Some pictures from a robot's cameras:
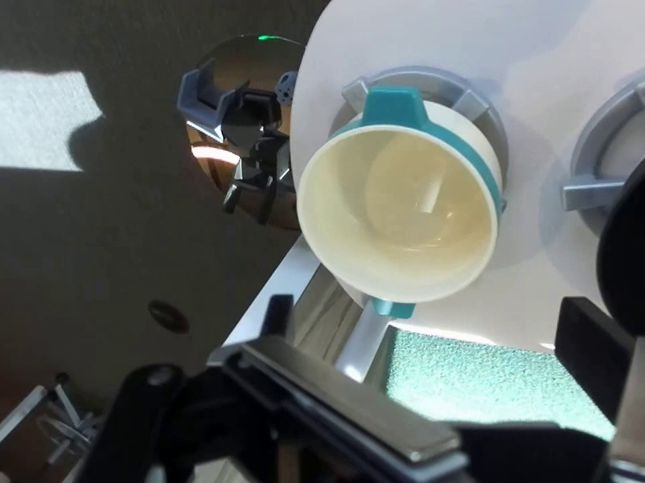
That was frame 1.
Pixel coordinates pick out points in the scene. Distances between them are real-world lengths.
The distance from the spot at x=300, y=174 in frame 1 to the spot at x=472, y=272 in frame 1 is 174 mm.
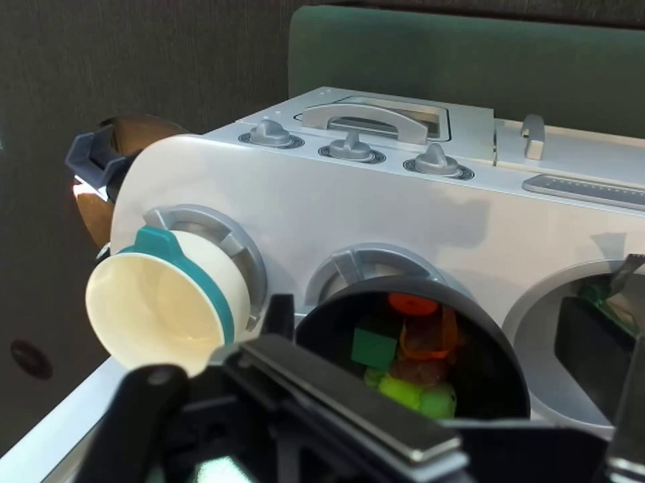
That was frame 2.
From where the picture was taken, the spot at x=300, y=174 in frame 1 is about 408 mm away.
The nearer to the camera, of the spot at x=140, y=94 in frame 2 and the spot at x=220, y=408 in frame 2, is the spot at x=220, y=408 in frame 2.
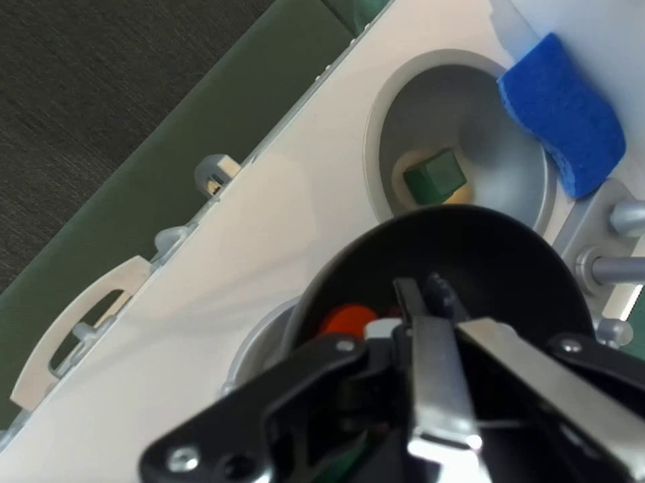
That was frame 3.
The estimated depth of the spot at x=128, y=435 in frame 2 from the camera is 82 mm.
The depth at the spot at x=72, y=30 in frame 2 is 1408 mm.
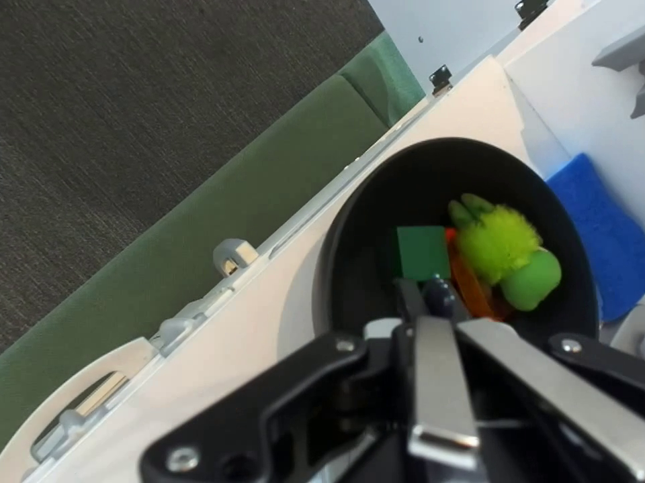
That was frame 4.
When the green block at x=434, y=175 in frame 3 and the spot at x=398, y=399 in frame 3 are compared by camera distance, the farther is the green block at x=434, y=175 in frame 3.
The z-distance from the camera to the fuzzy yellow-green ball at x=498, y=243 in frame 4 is 268 mm.
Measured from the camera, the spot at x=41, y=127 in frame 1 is 1844 mm away.
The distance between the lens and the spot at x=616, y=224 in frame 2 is 336 mm.
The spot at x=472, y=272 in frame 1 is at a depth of 294 mm.
